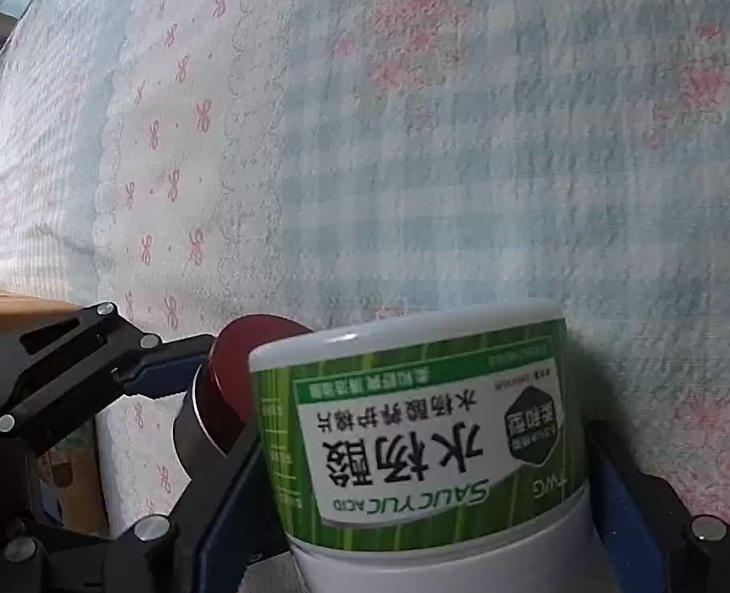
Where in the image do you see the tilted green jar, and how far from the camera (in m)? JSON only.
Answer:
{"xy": [426, 460], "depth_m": 0.071}

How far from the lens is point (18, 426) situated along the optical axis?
0.126 metres

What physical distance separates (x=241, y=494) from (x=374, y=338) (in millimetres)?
46

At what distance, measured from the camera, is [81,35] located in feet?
1.169

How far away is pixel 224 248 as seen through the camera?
19.8 cm

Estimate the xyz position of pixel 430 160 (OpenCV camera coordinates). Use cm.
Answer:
(1.8, -3.9, 13.7)

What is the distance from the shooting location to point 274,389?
0.271ft

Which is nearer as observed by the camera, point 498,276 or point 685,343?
point 685,343

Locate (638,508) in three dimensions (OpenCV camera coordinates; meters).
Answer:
(0.049, 0.039, 0.074)

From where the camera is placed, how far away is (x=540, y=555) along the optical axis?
0.236 feet

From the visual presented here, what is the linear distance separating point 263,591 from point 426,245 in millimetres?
173

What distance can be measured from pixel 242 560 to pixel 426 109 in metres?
0.126

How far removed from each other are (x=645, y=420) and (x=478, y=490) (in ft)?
0.184

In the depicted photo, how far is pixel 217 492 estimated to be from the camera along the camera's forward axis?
0.089m

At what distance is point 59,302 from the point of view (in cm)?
31.8

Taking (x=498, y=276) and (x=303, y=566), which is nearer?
(x=303, y=566)

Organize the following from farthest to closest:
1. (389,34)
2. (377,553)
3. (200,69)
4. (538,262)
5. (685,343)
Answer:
(200,69) → (389,34) → (538,262) → (685,343) → (377,553)

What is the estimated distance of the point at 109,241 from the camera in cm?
27.2
